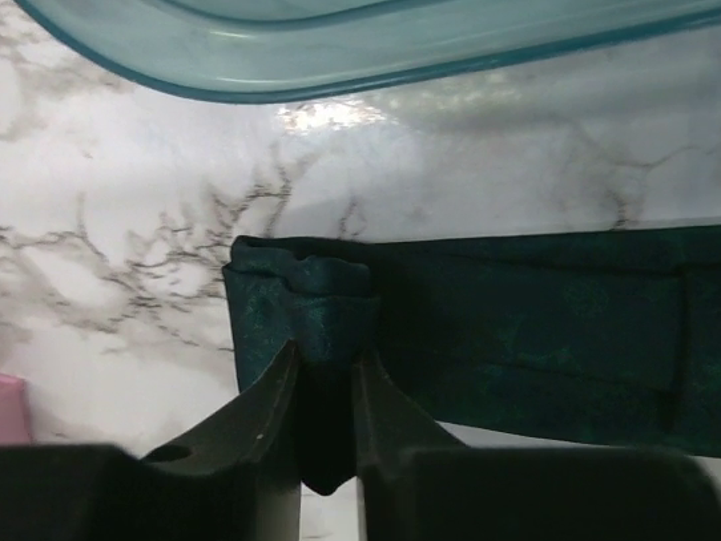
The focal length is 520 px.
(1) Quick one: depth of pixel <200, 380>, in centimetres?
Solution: I'd say 20.8 centimetres.
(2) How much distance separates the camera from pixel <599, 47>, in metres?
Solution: Pixel <599, 47> sits about 0.138 metres away.
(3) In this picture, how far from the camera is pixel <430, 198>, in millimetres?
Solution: 161 millimetres or so.
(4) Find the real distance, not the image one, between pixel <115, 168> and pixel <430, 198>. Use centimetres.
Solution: 12.0 centimetres
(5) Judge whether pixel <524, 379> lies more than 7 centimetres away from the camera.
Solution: yes
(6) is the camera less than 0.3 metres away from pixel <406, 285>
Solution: yes
